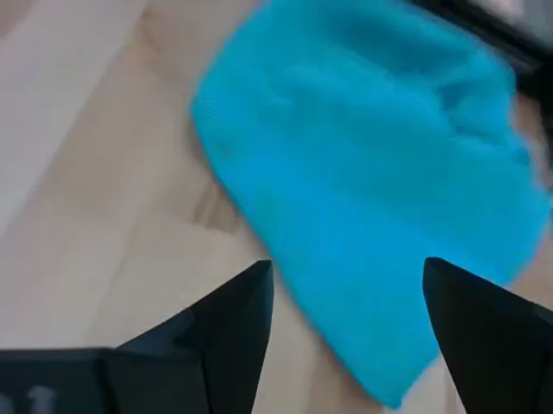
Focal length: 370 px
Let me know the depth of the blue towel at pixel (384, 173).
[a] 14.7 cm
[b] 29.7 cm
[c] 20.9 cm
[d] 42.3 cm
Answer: [c] 20.9 cm
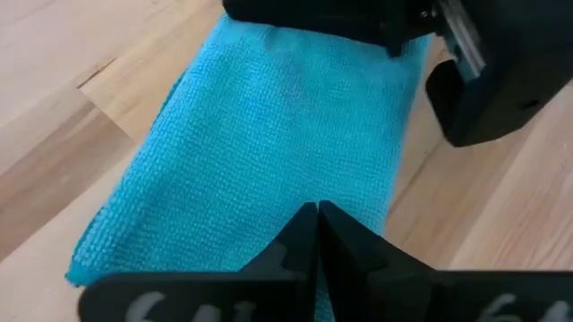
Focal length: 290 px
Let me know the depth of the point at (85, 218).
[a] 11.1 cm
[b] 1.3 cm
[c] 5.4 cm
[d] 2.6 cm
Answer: [a] 11.1 cm
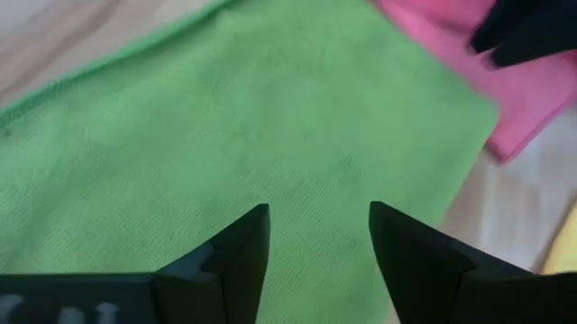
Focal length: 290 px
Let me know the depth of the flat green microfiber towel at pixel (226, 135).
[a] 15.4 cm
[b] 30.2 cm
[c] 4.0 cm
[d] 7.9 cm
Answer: [a] 15.4 cm
